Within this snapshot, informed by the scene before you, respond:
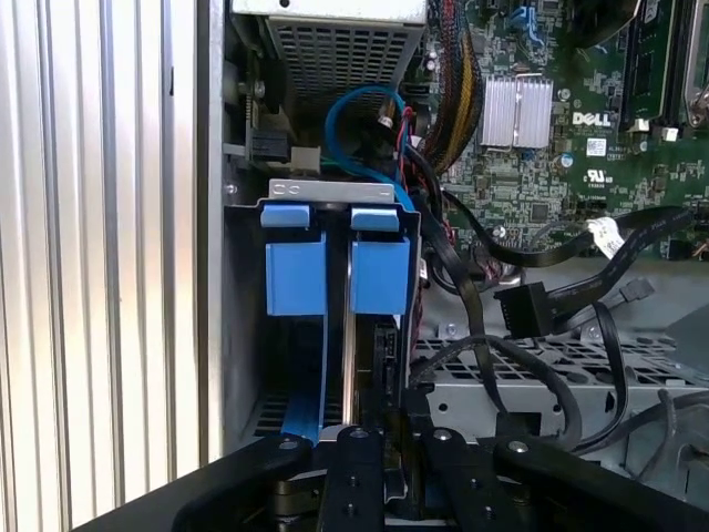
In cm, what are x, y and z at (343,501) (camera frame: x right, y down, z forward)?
(-0.2, 4.4, 8.3)

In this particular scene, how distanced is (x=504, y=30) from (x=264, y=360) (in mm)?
255

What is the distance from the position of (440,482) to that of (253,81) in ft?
0.49

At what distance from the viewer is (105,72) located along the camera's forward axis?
294mm

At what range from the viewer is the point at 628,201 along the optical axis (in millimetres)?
297

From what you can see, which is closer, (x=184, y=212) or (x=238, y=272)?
(x=238, y=272)

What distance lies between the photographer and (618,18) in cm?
22.4

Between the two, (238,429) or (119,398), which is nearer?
(238,429)

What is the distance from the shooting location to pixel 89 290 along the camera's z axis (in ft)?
1.02

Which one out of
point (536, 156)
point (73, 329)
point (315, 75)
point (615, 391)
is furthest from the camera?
point (73, 329)

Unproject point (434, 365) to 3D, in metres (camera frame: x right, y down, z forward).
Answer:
(0.044, 0.052, 0.243)

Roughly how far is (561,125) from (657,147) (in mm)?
69

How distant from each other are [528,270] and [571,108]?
0.11 m

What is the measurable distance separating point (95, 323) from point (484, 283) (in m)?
0.28

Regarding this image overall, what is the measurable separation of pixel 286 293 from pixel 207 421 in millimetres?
53

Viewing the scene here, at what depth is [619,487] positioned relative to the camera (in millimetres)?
87

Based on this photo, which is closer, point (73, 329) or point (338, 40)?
point (338, 40)

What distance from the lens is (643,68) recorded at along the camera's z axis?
0.27 m

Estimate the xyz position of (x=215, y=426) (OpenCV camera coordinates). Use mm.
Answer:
(-49, 54, 153)

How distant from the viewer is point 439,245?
0.631 feet

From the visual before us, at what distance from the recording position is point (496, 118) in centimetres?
28.0

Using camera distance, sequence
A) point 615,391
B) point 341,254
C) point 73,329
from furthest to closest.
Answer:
point 73,329 → point 615,391 → point 341,254

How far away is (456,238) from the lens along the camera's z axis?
29.6cm
